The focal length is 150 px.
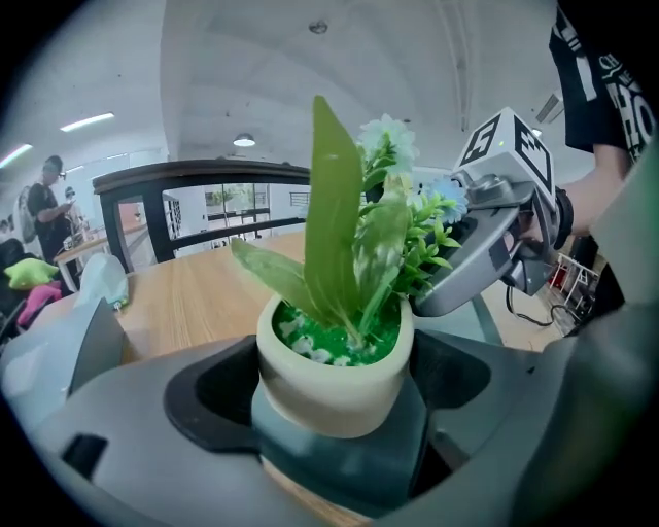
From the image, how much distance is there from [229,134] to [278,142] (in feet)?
6.03

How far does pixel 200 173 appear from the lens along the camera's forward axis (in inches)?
13.50

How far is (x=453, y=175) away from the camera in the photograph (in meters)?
0.11

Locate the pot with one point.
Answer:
(330, 396)

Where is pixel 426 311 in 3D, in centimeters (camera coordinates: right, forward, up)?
(5.7, 8.3, -3.1)

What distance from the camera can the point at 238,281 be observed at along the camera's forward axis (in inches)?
9.78

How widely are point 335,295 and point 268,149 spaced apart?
7.22 metres

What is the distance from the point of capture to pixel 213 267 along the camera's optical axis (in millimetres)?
289

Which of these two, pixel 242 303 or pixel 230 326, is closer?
pixel 230 326

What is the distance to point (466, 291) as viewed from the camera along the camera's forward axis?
7.4cm

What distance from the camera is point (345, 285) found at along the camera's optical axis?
0.08 metres

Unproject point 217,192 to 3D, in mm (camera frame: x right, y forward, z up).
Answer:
(-4354, 4892, 2581)

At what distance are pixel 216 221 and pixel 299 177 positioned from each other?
22.249 feet

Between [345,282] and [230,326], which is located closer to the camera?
[345,282]

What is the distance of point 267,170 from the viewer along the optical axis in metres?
0.50

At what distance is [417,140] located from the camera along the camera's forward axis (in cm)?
405.9

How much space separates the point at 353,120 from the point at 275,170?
5435 mm
